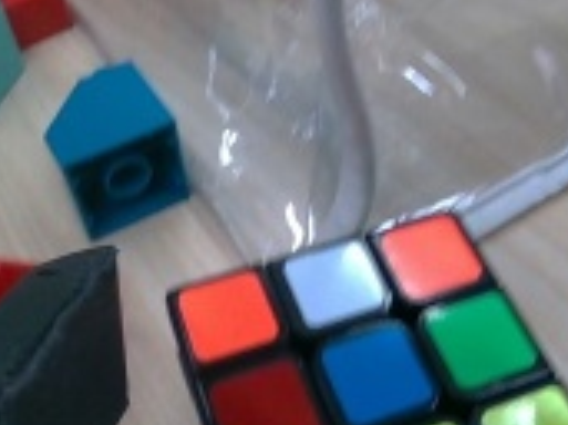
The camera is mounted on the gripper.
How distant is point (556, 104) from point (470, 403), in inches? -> Best guess: 6.1in.
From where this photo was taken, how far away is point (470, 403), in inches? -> Depth: 4.3in.
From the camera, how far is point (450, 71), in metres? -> Close to 0.248m.
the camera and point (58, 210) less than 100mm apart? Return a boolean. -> false
